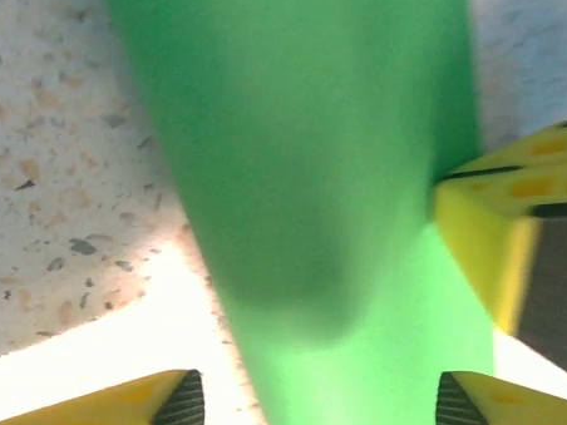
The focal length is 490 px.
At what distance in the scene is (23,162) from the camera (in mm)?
92

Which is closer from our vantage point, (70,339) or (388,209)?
(70,339)

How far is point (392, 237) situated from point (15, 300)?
8.9 cm

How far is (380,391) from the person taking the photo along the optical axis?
0.148 metres

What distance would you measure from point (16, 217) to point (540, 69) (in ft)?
0.461

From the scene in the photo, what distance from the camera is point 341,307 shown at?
0.129 meters

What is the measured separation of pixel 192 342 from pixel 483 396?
69mm

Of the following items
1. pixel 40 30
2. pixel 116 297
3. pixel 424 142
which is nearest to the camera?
pixel 40 30

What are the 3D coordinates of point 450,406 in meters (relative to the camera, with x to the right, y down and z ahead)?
(0.029, 0.034, 0.082)

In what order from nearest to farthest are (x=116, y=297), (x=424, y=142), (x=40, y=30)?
(x=40, y=30), (x=116, y=297), (x=424, y=142)

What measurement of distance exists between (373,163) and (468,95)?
0.036 m

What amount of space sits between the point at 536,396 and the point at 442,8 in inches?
3.56

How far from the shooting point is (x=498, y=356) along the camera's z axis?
177 millimetres

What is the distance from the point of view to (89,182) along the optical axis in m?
0.098

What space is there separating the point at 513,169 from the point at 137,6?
9.5 cm

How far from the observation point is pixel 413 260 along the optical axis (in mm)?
140

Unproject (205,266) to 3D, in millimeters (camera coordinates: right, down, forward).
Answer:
(-18, 12, 114)

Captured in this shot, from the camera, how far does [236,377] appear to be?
0.128m

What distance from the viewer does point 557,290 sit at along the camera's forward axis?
0.102m

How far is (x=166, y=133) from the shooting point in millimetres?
100

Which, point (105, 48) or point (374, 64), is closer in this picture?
point (105, 48)

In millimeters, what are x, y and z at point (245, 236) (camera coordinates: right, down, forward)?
(-9, 5, 113)

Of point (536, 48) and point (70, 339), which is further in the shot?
point (536, 48)
